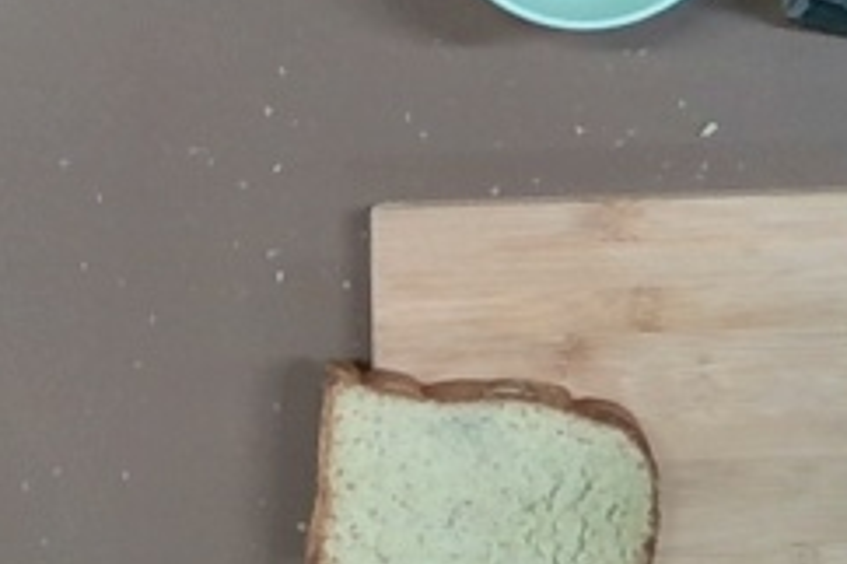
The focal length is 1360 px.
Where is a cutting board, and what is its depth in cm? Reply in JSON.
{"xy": [726, 313], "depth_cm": 55.2}
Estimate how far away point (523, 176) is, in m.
0.559
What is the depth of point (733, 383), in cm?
55.7
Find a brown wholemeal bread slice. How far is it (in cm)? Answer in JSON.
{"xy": [484, 506], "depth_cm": 54.8}
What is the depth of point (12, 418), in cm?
57.8
